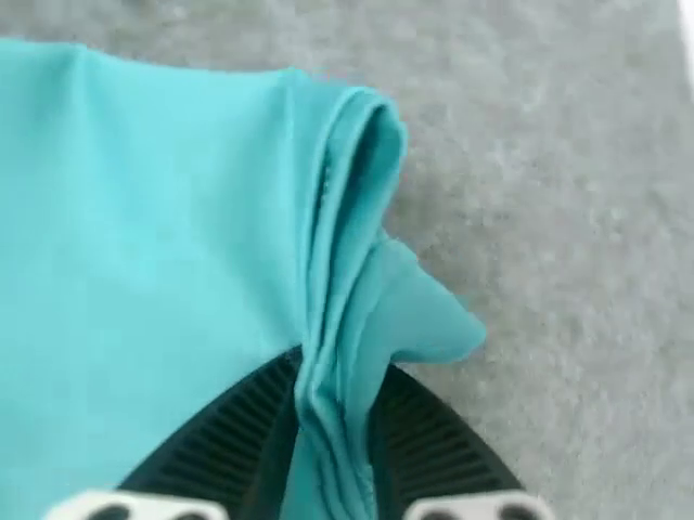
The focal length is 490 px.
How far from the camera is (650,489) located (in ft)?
0.822

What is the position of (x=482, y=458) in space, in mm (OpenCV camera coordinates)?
(22, 35, 86)

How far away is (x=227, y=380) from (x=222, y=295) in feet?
0.079

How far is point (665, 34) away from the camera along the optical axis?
0.643 feet

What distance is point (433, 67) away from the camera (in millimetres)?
159

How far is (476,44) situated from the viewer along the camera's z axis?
0.164 m

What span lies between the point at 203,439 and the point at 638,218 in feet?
0.655

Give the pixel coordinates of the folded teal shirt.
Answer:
[153, 207]

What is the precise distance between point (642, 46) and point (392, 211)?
0.415 feet

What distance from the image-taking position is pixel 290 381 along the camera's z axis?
4.40 inches

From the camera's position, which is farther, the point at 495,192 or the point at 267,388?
the point at 495,192

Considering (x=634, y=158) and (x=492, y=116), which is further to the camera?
(x=634, y=158)

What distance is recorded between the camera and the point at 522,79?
0.573 ft

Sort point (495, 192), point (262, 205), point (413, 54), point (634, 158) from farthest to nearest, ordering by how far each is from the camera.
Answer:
1. point (634, 158)
2. point (495, 192)
3. point (413, 54)
4. point (262, 205)

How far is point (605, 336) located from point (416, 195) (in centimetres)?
11.7

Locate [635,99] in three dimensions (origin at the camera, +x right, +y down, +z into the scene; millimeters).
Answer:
(112, -65, 197)

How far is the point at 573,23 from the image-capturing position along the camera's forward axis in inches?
7.06

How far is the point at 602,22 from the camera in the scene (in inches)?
7.28
